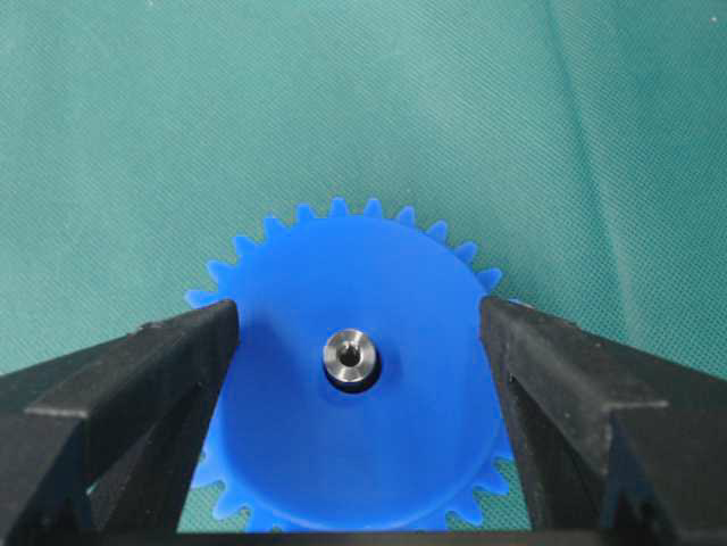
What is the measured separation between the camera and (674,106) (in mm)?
230

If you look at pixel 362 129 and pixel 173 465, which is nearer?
pixel 173 465

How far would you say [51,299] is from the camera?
8.27 inches

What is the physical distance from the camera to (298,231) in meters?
0.18

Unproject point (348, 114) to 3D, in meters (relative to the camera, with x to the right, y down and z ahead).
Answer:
(-0.003, -0.052, 0.227)

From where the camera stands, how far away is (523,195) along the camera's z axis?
221 mm

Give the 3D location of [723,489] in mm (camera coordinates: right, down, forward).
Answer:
(36, 21, 74)

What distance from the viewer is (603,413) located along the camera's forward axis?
9.2 cm

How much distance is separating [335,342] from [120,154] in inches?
4.09

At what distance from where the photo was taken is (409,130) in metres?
0.23

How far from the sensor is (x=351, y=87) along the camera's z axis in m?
0.23

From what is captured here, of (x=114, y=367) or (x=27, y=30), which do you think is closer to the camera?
(x=114, y=367)

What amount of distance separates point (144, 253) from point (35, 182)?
0.132 ft

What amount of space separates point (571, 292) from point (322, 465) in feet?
0.31

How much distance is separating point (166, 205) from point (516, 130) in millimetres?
108

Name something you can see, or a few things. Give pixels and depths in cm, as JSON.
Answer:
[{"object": "shaft", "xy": [350, 356], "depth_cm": 16.3}]

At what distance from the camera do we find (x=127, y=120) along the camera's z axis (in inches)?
8.88

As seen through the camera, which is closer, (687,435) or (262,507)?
(687,435)
